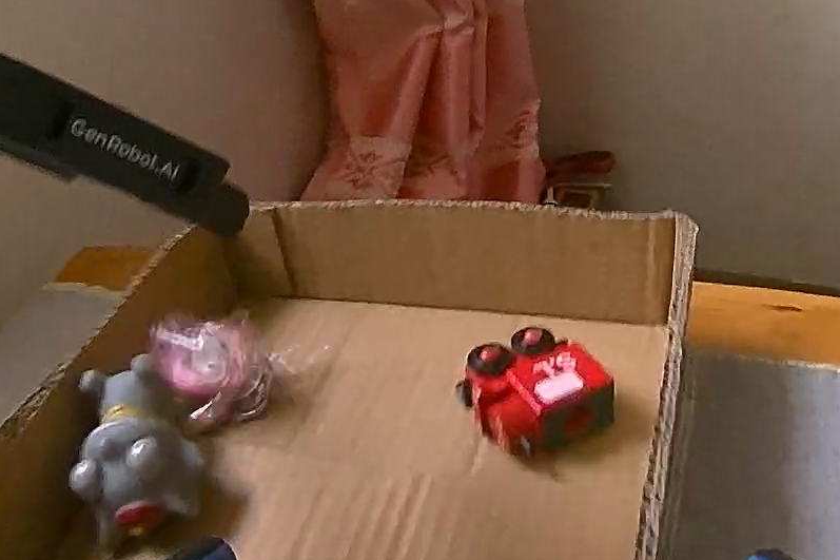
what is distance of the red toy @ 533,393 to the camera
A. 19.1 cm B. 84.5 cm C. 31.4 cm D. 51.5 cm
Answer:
C. 31.4 cm
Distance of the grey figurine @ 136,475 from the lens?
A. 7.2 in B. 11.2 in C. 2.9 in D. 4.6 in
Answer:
B. 11.2 in
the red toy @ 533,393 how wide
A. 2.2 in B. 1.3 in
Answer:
A. 2.2 in
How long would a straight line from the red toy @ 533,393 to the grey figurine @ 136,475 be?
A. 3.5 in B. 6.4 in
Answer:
B. 6.4 in
